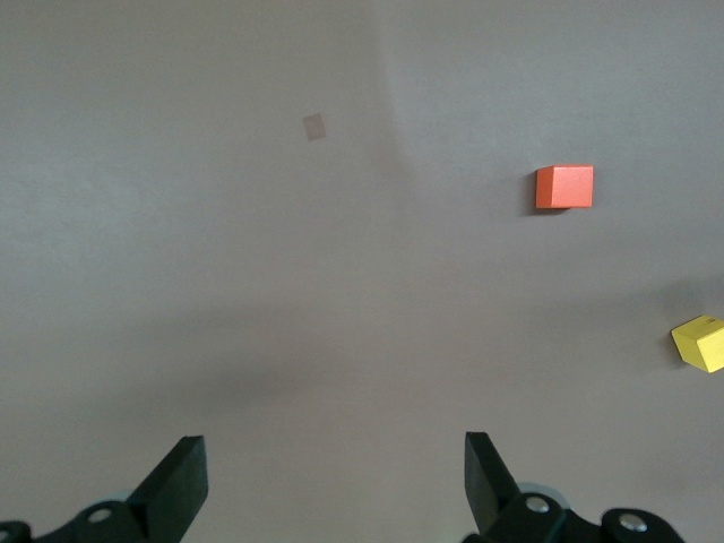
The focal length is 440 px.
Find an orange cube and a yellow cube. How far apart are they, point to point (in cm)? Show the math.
Orange cube: pixel (566, 188), depth: about 51.2 cm
Yellow cube: pixel (701, 343), depth: about 54.3 cm
Difference across the image: about 26.3 cm
Depth difference = 54.3 - 51.2 = 3.1 cm
Straight-line distance = sqrt(difference across the image^2 + depth difference^2) = sqrt(26.3^2 + 3.1^2) = 26.5 cm
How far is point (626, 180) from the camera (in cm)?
55.5
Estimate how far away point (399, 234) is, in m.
0.561
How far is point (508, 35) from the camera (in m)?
0.523
